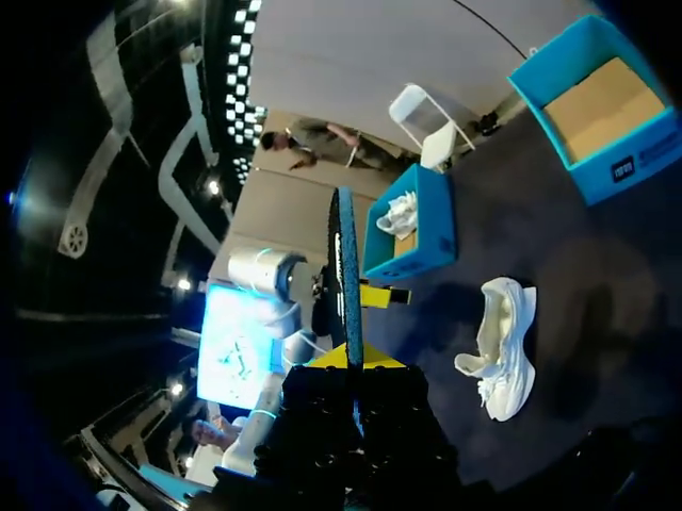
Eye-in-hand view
> Find out if the insole located at x=346, y=267 is farther than 5 centimetres from the camera
Options: No | Yes
Yes
> Determine the additional camera distance of the spot at x=415, y=220 over the spot at x=489, y=336.
Options: 40.0 centimetres | 19.8 centimetres
40.0 centimetres
> Calculate the distance from the insole located at x=346, y=267 to the spot at x=242, y=215.
Options: 2699.1 centimetres | 1231.8 centimetres | 256.5 centimetres | 562.1 centimetres
256.5 centimetres
> Compute the depth of the spot at x=407, y=334 in camera coordinates.
Options: 35.0 centimetres | 75.0 centimetres
75.0 centimetres
> Find the distance between the spot at x=454, y=202 and the spot at x=489, y=336.
Options: 44.1 centimetres | 30.3 centimetres | 64.3 centimetres | 93.7 centimetres
44.1 centimetres
